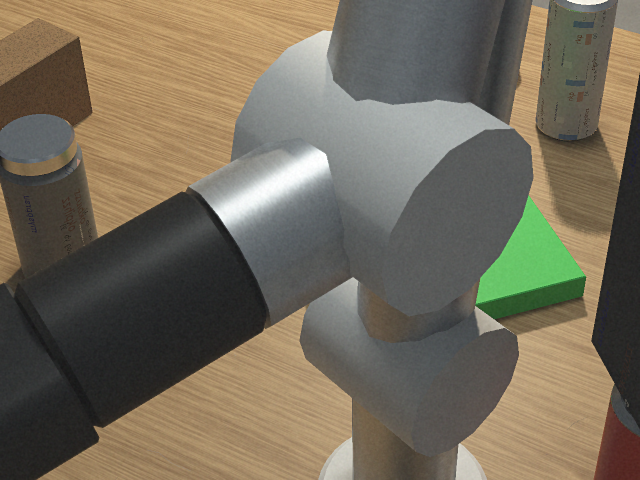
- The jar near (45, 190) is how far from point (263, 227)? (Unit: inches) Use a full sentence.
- The segment joining point (263, 227) and the jar near (45, 190) has a length of 18.2 inches.
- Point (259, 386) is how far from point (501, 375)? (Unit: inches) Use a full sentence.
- The segment joining point (501, 375) and point (259, 386) has a length of 9.6 inches.
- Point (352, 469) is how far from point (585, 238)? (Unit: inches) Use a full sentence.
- The segment joining point (585, 238) and point (352, 469) has a length of 12.5 inches.
